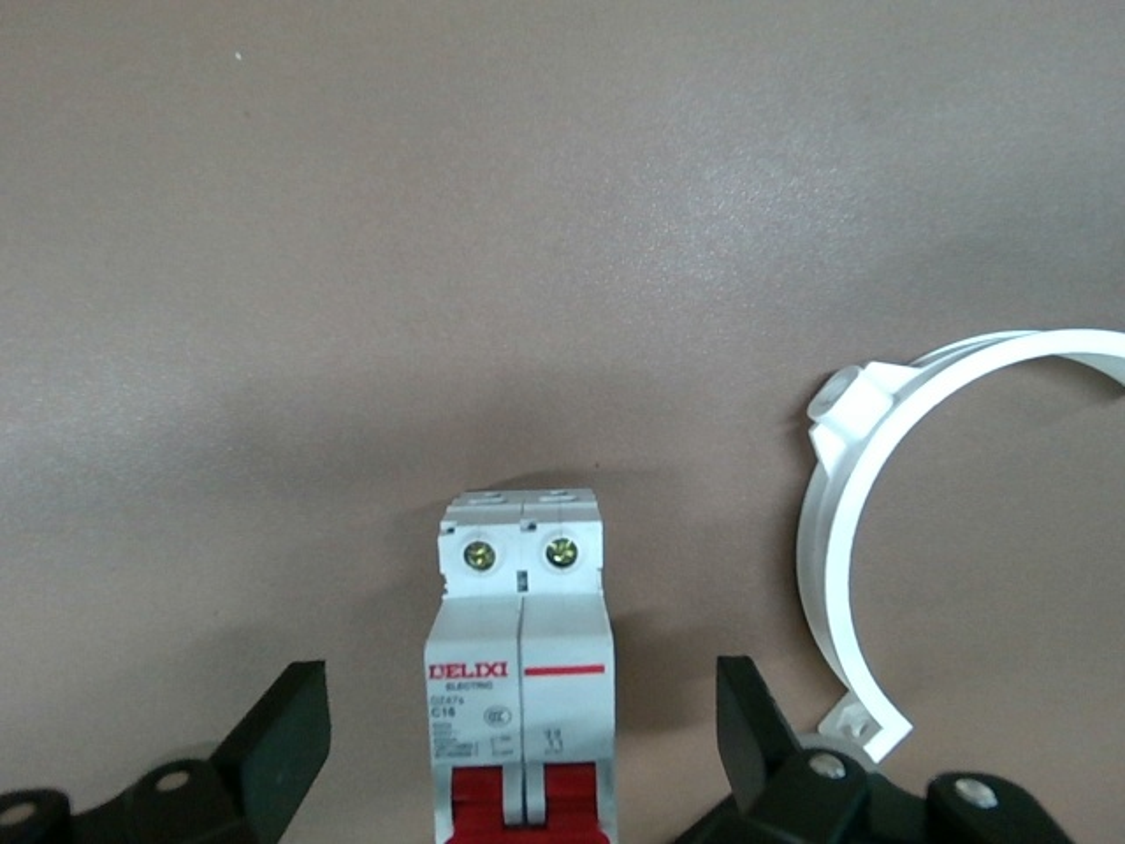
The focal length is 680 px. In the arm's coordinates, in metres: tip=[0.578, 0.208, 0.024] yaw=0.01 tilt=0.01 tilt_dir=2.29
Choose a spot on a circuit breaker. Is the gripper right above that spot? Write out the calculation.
Circuit breaker: pixel (521, 691)
Spot straight below the gripper: (521, 672)
Gap right in the picture ≈ 0.002 m
Gap up in the picture ≈ 0.013 m, after correcting for the viewing angle (in raw pixels, the point is below the landing spot)
Picture right, in the arm's axes = (cos(yaw), sin(yaw)) = (cos(0.01), sin(0.01)) = (1.000, 0.010)
Picture up, in the arm's axes = (-sin(yaw), cos(yaw)) = (-0.010, 1.000)
Move = gap right × picture right + gap up × picture up = 0.002 × (1.000, 0.010) + 0.013 × (-0.010, 1.000) = (0.002, 0.013) m
Goal = tip + move = (0.578, 0.208) + (0.002, 0.013) = (0.580, 0.221) m
Distance to move = √(0.002² + 0.013²) = 0.013 m
Lined up (within 0.02 m)? 0.013 < 0.02, so yes
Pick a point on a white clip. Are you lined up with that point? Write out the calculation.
White clip: pixel (837, 581)
Spot straight below the gripper: (521, 672)
Gap right in the picture ≈ 0.080 m
Gap up in the picture ≈ 0.018 m
Picture right, in the arm's axes = (cos(yaw), sin(yaw)) = (cos(0.01), sin(0.01)) = (1.000, 0.010)
Picture up, in the arm's axes = (-sin(yaw), cos(yaw)) = (-0.010, 1.000)
Move = gap right × picture right + gap up × picture up = 0.080 × (1.000, 0.010) + 0.018 × (-0.010, 1.000) = (0.080, 0.019) m
Goal = tip + move = (0.578, 0.208) + (0.080, 0.019) = (0.658, 0.227) m
Distance to move = √(0.080² + 0.019²) = 0.082 m
Lined up (within 0.02 m)? 0.082 ≥ 0.02, so no
